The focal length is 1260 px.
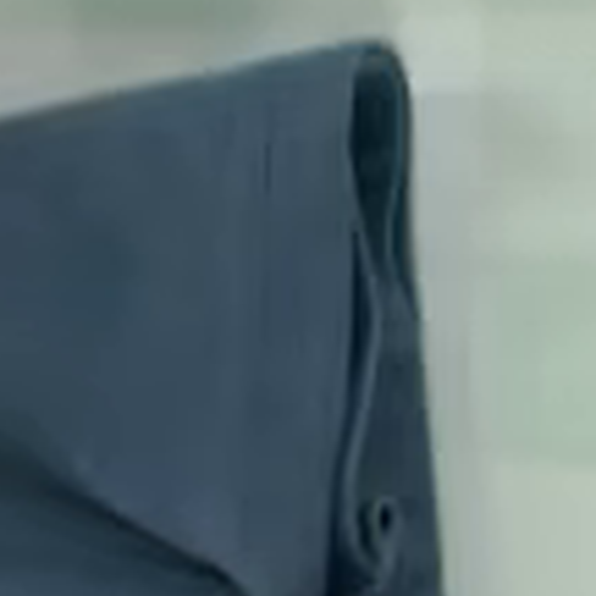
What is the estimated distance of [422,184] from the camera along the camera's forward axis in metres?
0.226

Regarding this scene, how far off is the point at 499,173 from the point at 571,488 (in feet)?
0.203

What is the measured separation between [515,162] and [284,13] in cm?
4.8

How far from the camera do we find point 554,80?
21.1 cm

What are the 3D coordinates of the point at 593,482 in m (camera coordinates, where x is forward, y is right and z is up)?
(0.234, 0.055, -0.035)

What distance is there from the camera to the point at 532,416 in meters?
0.234

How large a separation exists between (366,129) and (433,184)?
0.052ft

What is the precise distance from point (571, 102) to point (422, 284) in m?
0.043

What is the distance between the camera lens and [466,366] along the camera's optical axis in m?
0.236

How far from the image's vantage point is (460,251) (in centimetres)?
22.8

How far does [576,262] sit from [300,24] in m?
0.063

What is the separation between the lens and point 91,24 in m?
0.240

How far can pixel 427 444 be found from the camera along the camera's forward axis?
24.2cm

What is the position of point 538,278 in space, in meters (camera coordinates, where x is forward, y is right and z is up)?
(0.224, 0.042, 0.003)

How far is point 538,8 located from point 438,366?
0.068 metres

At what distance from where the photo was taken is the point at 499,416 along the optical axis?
23.7cm

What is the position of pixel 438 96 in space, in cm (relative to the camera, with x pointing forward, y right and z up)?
(22.0, 2.4, 3.4)

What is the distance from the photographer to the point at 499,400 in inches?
9.27
